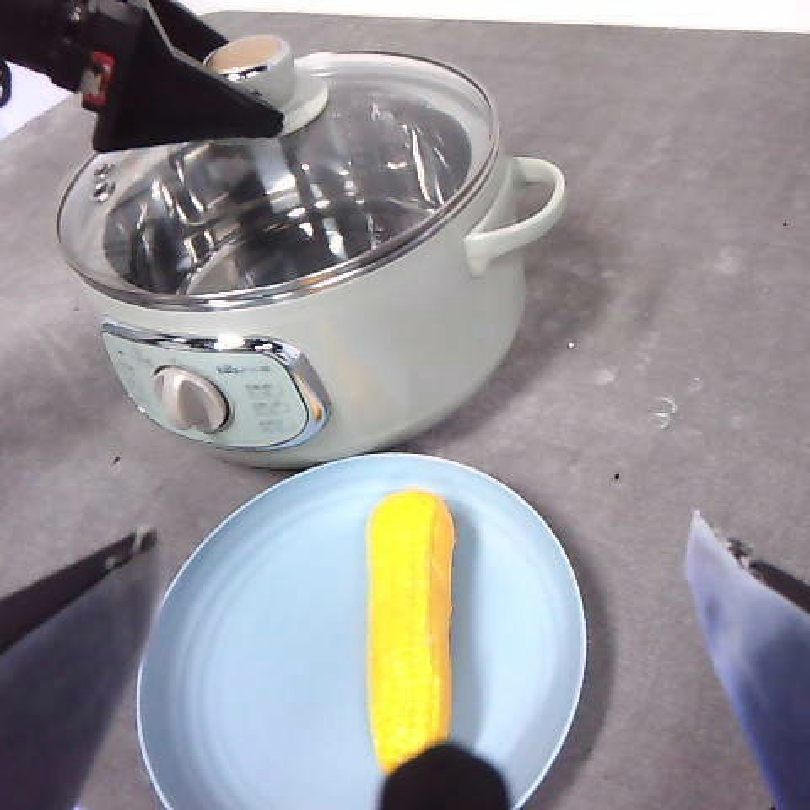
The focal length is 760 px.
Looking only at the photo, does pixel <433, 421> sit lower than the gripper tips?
nope

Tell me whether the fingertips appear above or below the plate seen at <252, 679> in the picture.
above

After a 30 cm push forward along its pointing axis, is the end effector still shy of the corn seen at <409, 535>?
nope

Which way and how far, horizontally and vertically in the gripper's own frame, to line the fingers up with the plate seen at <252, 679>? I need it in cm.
8.2 cm left, 17.2 cm down

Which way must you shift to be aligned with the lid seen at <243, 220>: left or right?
left

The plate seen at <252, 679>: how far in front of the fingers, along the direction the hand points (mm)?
164 mm

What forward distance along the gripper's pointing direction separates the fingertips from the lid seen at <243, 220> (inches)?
15.2 in

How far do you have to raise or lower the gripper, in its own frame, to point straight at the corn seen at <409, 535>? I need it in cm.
11.2 cm down

